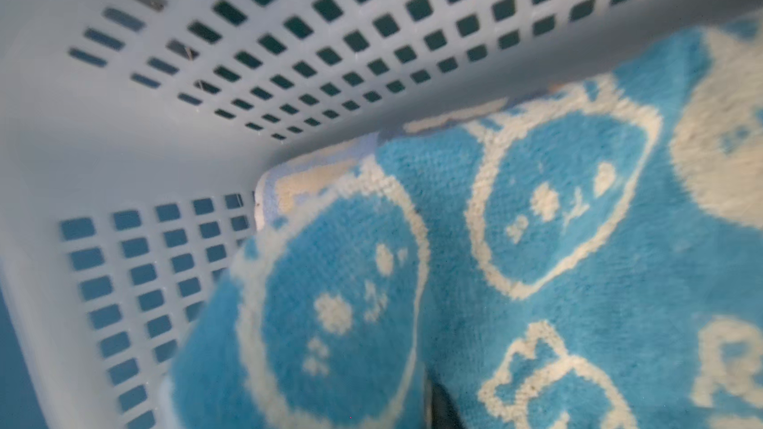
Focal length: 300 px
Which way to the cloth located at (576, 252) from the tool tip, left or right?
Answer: Right
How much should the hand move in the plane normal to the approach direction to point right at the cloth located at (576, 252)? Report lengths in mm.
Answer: 56 millimeters right, then 37 millimeters up
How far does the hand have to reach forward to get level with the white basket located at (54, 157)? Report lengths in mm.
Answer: 30 millimeters
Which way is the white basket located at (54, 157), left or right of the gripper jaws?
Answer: Left
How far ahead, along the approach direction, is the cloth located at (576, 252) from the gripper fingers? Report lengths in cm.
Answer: 1.2 centimeters
